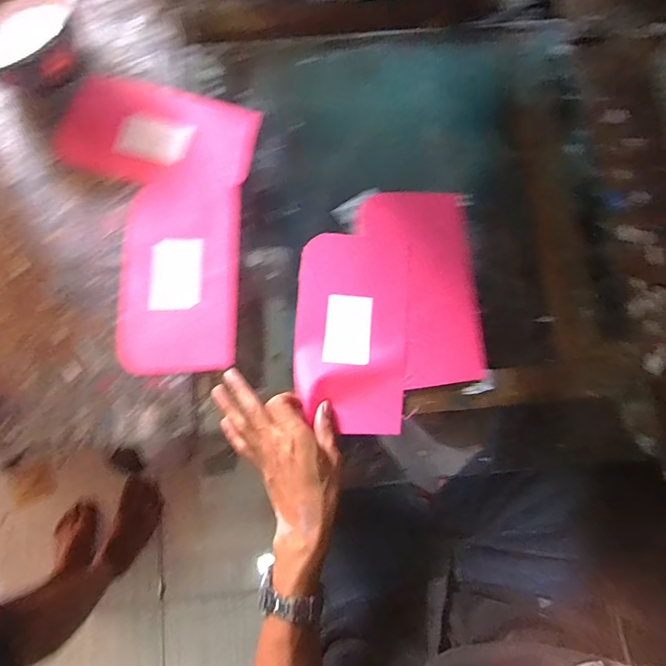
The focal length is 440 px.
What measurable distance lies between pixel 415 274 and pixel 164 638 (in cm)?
98.9

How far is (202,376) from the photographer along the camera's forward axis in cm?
49.6

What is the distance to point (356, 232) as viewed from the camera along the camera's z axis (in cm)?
52.1

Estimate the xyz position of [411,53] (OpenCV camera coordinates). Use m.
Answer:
(0.121, -0.430, 0.669)

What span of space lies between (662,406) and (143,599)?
106.5 centimetres

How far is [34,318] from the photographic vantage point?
1.607 feet

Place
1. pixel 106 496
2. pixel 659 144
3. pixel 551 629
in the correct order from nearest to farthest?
pixel 551 629
pixel 659 144
pixel 106 496

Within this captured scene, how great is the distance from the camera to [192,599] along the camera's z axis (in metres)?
1.003

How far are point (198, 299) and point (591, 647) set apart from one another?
1.847 feet

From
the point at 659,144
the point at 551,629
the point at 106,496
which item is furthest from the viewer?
the point at 106,496

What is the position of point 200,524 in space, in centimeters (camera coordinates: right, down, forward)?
(-31.9, 46.0, 104.7)

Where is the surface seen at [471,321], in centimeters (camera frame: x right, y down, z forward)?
(15.9, -1.4, 49.8)

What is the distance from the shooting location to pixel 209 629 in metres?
0.985

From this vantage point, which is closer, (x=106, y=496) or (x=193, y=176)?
(x=193, y=176)

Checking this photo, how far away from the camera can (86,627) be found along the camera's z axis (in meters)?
0.942

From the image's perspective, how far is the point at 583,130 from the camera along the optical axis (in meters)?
0.560

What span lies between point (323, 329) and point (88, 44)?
473mm

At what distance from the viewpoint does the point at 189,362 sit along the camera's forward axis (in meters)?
0.491

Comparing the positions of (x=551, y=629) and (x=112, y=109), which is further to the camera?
(x=112, y=109)

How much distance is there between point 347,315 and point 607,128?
0.410 metres

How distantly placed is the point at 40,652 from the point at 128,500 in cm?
38.1

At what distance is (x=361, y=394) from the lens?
48.5cm
